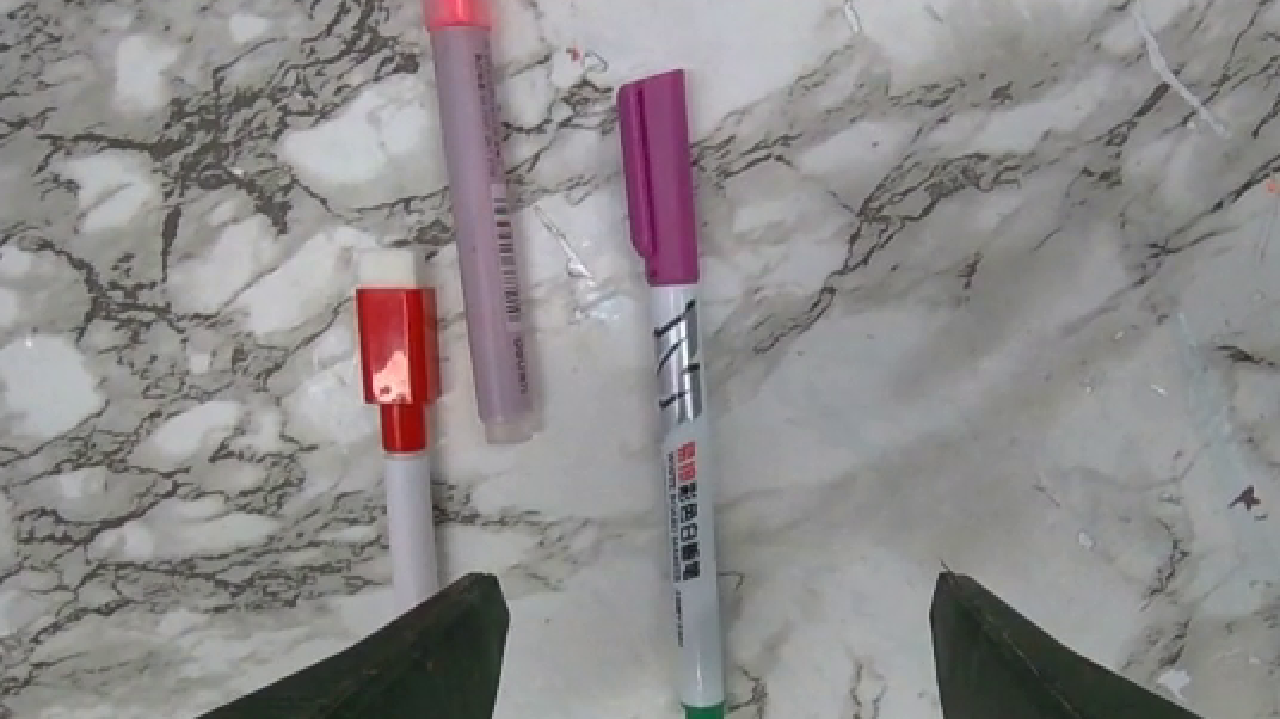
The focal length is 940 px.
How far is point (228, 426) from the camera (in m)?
0.200
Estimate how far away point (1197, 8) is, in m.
0.189
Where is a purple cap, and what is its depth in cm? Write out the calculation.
Pixel: (650, 106)
Edges: (650, 77), (667, 284)
Apparent size = √((667 - 650)² + (284 - 77)²) = 208 px
Real size ≈ 3.9 cm
Distance = focal length × real size / apparent size = 940 × 3.9 / 208 = 17.6 cm
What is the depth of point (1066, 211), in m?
0.197
